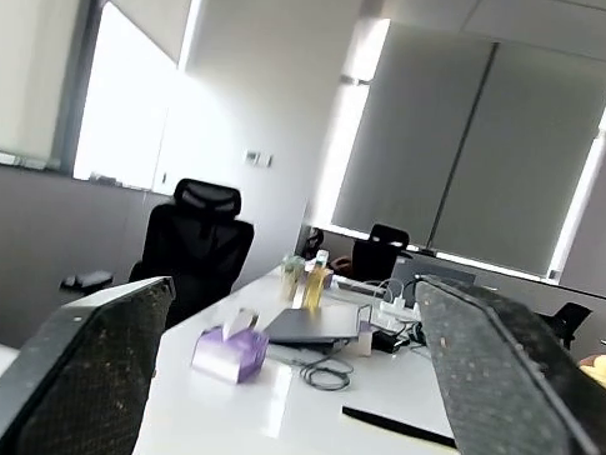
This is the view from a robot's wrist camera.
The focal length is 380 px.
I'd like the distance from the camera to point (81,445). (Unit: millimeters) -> 57 mm
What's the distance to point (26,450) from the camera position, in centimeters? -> 5 cm
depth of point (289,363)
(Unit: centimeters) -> 75 cm
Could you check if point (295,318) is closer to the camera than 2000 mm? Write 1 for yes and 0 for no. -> 1
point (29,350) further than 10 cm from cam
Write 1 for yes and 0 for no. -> 0
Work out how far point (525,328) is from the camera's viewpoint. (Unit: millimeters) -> 66 mm
